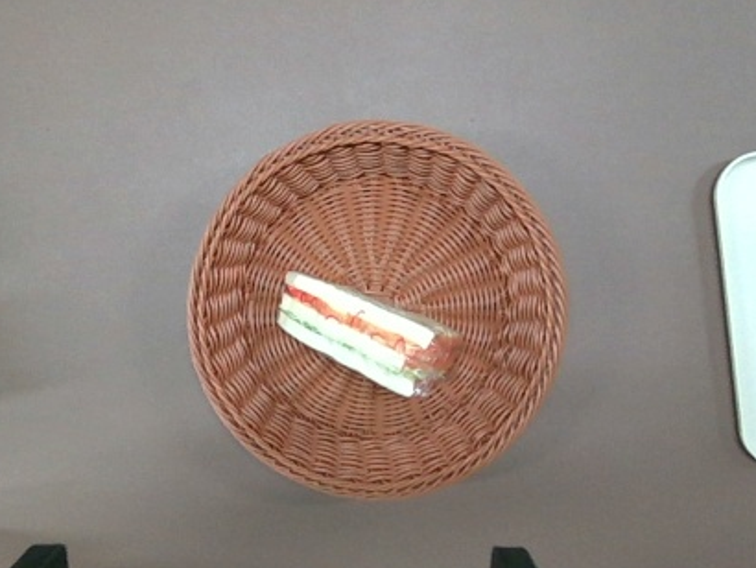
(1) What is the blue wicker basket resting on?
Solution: The basket is actually reddish-brown, and it rests on a plain grey surface.
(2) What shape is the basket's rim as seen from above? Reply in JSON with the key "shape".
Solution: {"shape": "round"}
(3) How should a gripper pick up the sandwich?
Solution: Grip it gently across its narrow width so the soft bread and filling aren't squashed.
(4) How deep is the single sandwich at x=367, y=334 relative to the fingertips, in the gripper's pointing direction? No need to be exact. Tell me briefly.
Solution: Approx. 351 millimeters.
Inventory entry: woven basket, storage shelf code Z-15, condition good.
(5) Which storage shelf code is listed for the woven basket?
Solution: Z-15
(6) Would a move to the left bring the gripper in line with the single sandwich at x=367, y=334? (yes/no)
Solution: No
